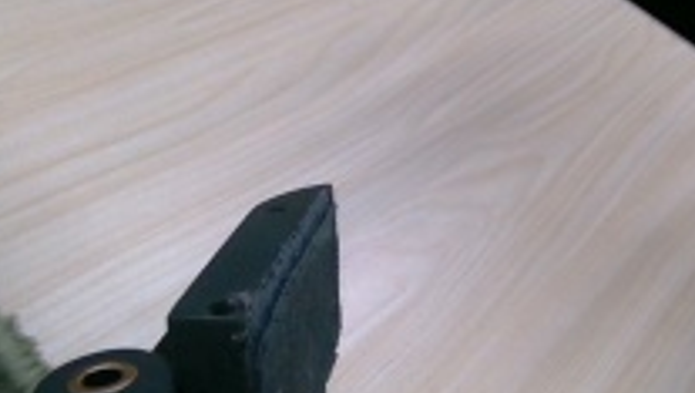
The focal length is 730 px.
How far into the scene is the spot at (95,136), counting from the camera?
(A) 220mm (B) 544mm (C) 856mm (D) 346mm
D

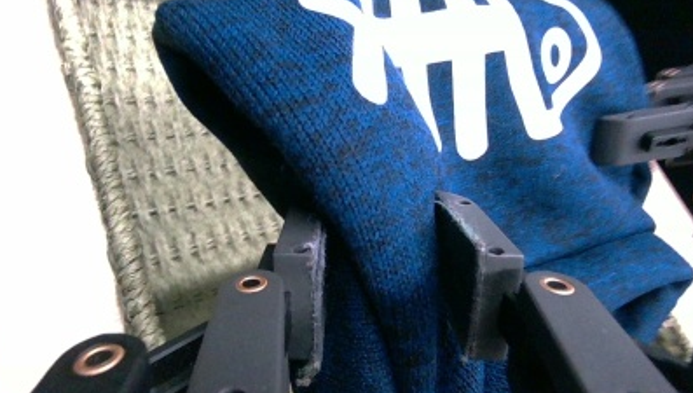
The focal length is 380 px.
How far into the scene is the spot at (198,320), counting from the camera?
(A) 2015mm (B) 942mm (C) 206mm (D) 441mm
C

